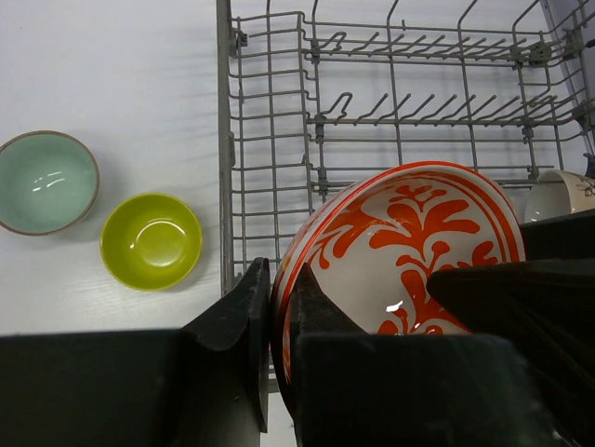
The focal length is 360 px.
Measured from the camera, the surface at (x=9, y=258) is 437mm away.
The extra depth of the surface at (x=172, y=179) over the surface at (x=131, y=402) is 448mm.
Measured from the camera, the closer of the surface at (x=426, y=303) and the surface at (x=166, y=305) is the surface at (x=426, y=303).
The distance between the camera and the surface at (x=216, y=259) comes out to 469mm.
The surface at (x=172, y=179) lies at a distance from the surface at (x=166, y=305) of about 163mm.
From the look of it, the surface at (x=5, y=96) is 468mm from the camera.
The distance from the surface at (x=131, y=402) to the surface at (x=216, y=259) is 449mm.
